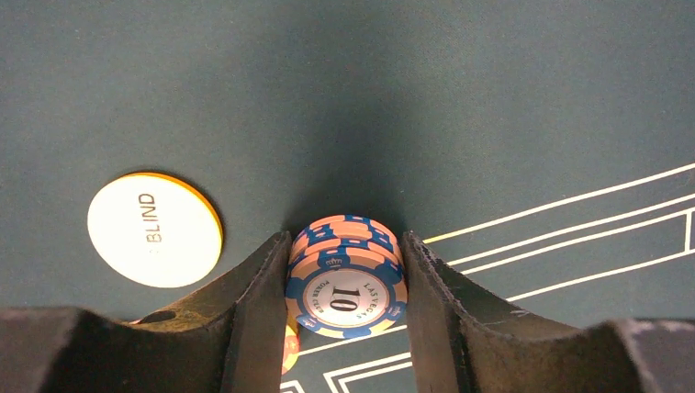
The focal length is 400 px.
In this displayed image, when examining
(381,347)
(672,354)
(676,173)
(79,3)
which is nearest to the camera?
(672,354)

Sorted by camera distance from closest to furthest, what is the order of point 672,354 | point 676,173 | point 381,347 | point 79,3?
point 672,354, point 79,3, point 676,173, point 381,347

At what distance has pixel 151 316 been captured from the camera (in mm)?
75

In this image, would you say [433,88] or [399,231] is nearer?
[433,88]

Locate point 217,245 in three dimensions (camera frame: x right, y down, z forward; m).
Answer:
(-0.048, 0.018, 0.147)

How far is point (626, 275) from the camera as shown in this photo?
6.38 inches

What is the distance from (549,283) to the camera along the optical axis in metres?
0.163

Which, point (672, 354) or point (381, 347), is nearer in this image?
point (672, 354)

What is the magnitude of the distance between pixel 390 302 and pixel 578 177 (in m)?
0.082

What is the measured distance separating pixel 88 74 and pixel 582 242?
0.184 m

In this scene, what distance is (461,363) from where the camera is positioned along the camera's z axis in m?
0.072

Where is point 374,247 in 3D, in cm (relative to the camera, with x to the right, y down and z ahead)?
(0.8, 1.6, 12.5)

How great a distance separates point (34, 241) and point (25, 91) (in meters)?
0.059

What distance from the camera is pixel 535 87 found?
0.127 metres

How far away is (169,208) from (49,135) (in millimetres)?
45

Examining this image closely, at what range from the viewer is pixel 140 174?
137 mm

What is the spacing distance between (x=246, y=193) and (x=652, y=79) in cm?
14.1

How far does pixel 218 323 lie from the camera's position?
6.8cm

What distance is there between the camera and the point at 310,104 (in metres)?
0.129

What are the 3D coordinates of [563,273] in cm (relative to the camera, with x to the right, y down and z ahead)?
(8.8, 3.1, 16.1)

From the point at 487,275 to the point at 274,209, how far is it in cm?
8.9

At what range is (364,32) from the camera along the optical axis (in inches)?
4.70
